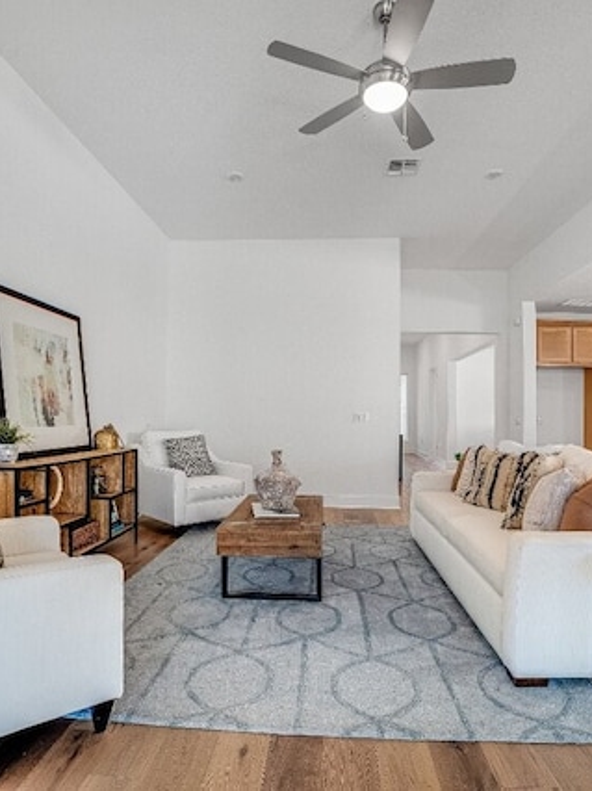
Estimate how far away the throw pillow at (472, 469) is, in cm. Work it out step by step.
Edge pixels: (483, 445), (460, 498)
Physical size ~ 42.8 cm
Apparent size = sqrt((483 - 460)**2 + (498 - 445)**2) = 58 px
Focal length ~ 540 px
Depth = focal length * physical size / apparent size = 540 * 42.8 / 58 = 398.5 cm
